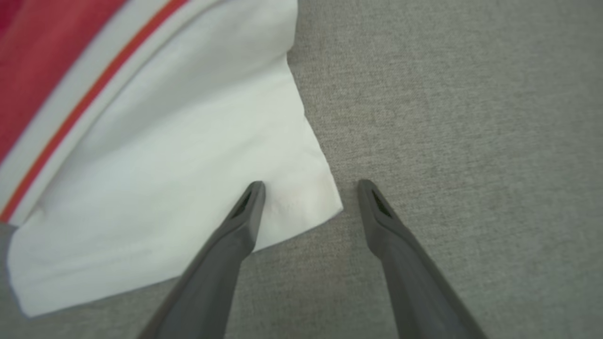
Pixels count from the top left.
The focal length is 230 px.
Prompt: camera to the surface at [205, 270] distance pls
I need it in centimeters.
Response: 6.5

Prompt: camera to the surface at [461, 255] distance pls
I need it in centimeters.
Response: 9.4

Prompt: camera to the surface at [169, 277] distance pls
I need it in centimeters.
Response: 8.9

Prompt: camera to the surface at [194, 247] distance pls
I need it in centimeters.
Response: 9.0

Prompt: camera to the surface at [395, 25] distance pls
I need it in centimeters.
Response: 12.3

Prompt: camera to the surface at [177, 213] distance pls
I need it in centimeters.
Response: 9.3

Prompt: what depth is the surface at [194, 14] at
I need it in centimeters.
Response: 7.8

